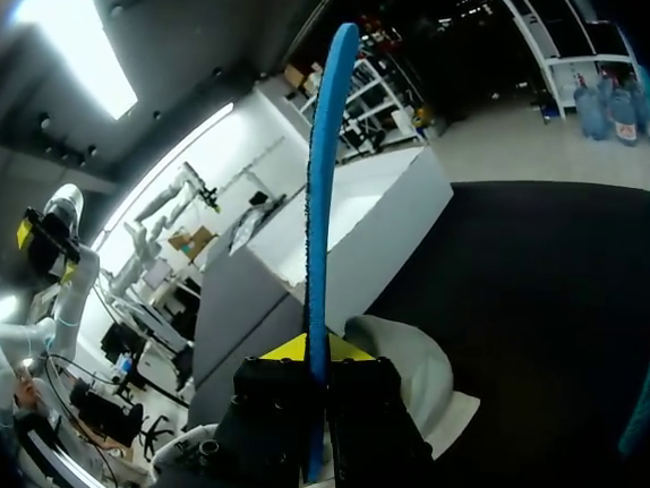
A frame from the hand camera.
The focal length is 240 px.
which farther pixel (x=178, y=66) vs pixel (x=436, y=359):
pixel (x=178, y=66)
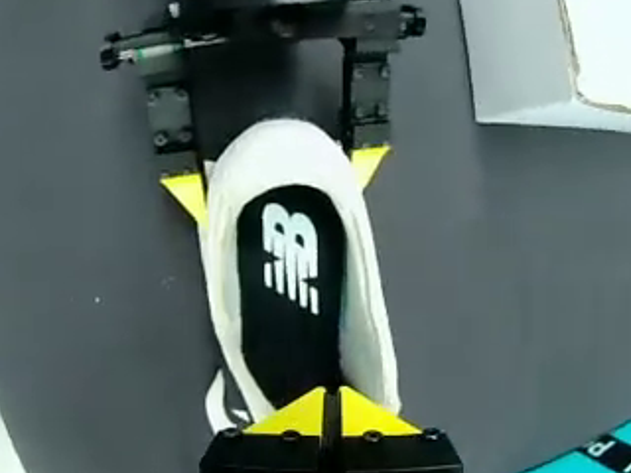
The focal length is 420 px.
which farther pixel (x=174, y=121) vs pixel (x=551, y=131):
pixel (x=551, y=131)
